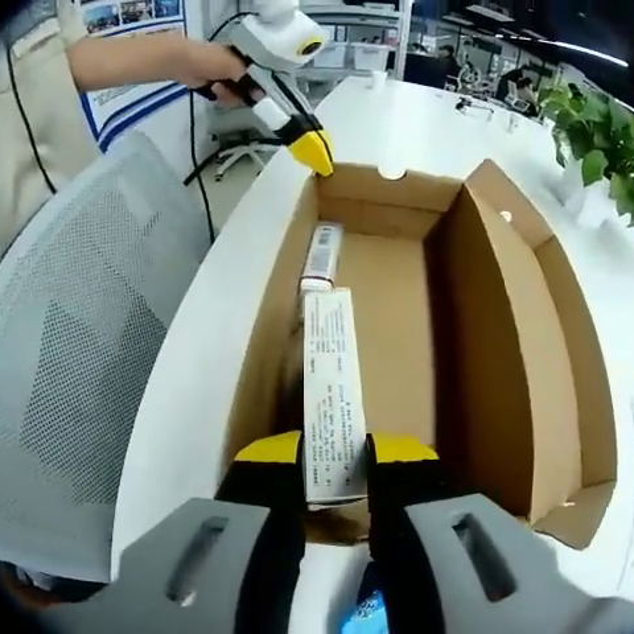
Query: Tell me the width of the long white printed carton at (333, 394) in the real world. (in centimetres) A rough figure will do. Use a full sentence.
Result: The long white printed carton at (333, 394) has a width of 3 cm.
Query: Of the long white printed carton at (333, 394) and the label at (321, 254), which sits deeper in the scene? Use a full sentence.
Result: Looking at the long white printed carton at (333, 394) and the label at (321, 254), the one further back is the label.
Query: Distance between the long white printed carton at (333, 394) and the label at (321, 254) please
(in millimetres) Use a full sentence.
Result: Going straight from the long white printed carton at (333, 394) to the label at (321, 254) covers 161 mm.
